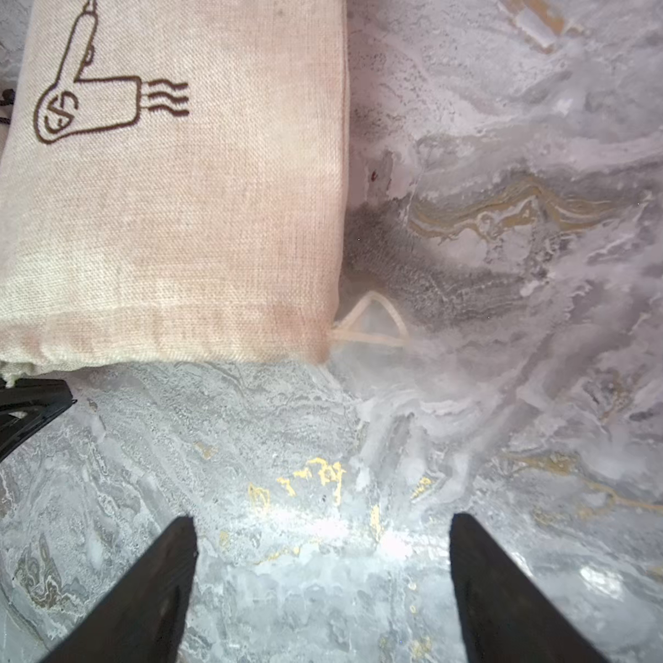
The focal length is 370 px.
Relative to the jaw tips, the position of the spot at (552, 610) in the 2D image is lower.
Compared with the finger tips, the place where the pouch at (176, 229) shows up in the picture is higher.
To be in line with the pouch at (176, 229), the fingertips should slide 5.7 cm left.
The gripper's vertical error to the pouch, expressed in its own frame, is 5.4 cm up.
